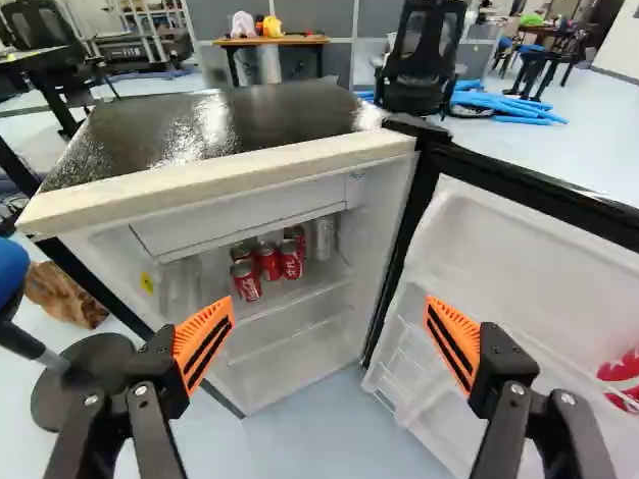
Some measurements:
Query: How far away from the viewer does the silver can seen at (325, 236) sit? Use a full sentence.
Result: The scene depth at the silver can seen at (325, 236) is 639 mm.
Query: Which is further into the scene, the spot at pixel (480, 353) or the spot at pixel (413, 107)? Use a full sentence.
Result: Between the spot at pixel (480, 353) and the spot at pixel (413, 107), the more distant from the lens is the spot at pixel (413, 107).
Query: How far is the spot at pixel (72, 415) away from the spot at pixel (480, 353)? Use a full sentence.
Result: The vector from the spot at pixel (72, 415) to the spot at pixel (480, 353) has a length of 178 mm.
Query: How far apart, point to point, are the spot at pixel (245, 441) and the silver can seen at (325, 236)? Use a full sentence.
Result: Going straight from the spot at pixel (245, 441) to the silver can seen at (325, 236) covers 634 mm.
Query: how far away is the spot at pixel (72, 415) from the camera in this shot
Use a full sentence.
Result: From the viewpoint of this photo, the spot at pixel (72, 415) is 93 mm away.
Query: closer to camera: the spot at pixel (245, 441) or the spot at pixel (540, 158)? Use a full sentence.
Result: For the spot at pixel (245, 441) versus the spot at pixel (540, 158), closer to the camera is the spot at pixel (245, 441).
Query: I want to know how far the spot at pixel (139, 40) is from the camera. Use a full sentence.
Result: Along the camera's viewing axis, the spot at pixel (139, 40) is 3856 mm out.
